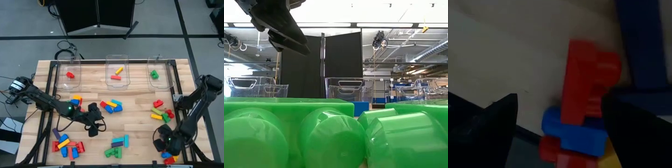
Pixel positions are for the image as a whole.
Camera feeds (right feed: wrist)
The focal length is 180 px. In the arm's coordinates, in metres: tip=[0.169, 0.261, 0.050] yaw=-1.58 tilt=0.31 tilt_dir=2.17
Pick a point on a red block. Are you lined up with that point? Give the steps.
Red block: pixel (586, 88)
Spot straight below the gripper: (566, 78)
Offset right in the picture ≈ 0.015 m
Offset up in the picture ≈ -0.007 m
Picture right, in the arm's axes = (cos(yaw), sin(yaw)) = (cos(-1.58), sin(-1.58)) = (-0.009, -1.000)
Picture up, in the arm's axes = (-sin(yaw), cos(yaw)) = (1.000, -0.009)
Move = offset right * picture right + offset up * picture up = 0.015 * (-0.009, -1.000) + (-0.007) * (1.000, -0.009) = (-0.007, -0.015) m
Target = tip + move = (0.169, 0.261) + (-0.007, -0.015) = (0.162, 0.246) m
Distance to move = sqrt((-0.007)^2 + (-0.015)^2) = 0.017 m
Lined up (within 0.02 m)? 0.017 < 0.02, so yes
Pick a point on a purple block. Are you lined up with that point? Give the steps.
Purple block: pixel (642, 35)
Spot straight below the gripper: (566, 78)
Offset right in the picture ≈ 0.047 m
Offset up in the picture ≈ 0.029 m
Picture right, in the arm's axes = (cos(yaw), sin(yaw)) = (cos(-1.58), sin(-1.58)) = (-0.009, -1.000)
Picture up, in the arm's axes = (-sin(yaw), cos(yaw)) = (1.000, -0.009)
Move = offset right * picture right + offset up * picture up = 0.047 * (-0.009, -1.000) + 0.029 * (1.000, -0.009) = (0.029, -0.047) m
Target = tip + move = (0.169, 0.261) + (0.029, -0.047) = (0.198, 0.214) m
Distance to move = sqrt(0.029^2 + (-0.047)^2) = 0.055 m
Lined up (within 0.02 m)? 0.055 >= 0.02, so no
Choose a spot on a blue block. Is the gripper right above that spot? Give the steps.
Blue block: pixel (575, 134)
Spot straight below the gripper: (566, 78)
Offset right in the picture ≈ 0.012 m
Offset up in the picture ≈ -0.057 m
Picture right, in the arm's axes = (cos(yaw), sin(yaw)) = (cos(-1.58), sin(-1.58)) = (-0.009, -1.000)
Picture up, in the arm's axes = (-sin(yaw), cos(yaw)) = (1.000, -0.009)
Move = offset right * picture right + offset up * picture up = 0.012 * (-0.009, -1.000) + (-0.057) * (1.000, -0.009) = (-0.057, -0.011) m
Target = tip + move = (0.169, 0.261) + (-0.057, -0.011) = (0.112, 0.250) m
Distance to move = sqrt((-0.057)^2 + (-0.011)^2) = 0.058 m
Lined up (within 0.02 m)? 0.058 >= 0.02, so no
